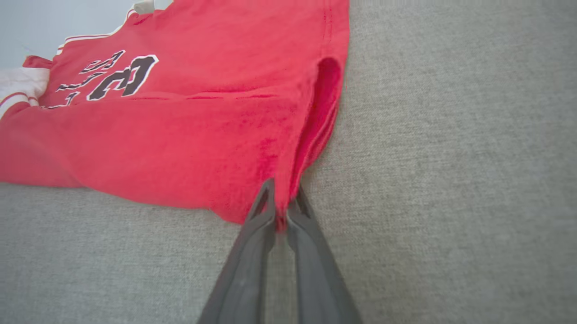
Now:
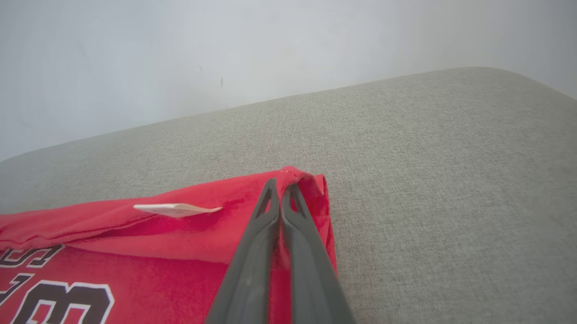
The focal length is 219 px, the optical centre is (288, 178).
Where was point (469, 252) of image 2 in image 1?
[504, 48]
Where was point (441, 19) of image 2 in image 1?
out of view
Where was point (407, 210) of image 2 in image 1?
[439, 25]
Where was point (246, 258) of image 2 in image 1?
on the gripper
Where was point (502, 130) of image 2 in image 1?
out of view
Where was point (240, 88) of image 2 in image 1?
out of view
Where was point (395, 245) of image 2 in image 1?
[425, 50]
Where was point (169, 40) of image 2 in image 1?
out of view
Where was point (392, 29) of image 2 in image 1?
out of view
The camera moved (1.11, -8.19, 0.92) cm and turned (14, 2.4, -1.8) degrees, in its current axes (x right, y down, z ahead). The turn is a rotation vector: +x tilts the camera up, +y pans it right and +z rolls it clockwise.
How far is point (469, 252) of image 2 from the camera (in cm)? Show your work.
Same point in image 1: (504, 48)
Lens distortion: too large to triangulate
Depth: about 12.5 cm
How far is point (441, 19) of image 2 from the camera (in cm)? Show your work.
Same point in image 1: out of view, so can't triangulate
Depth: about 39.0 cm
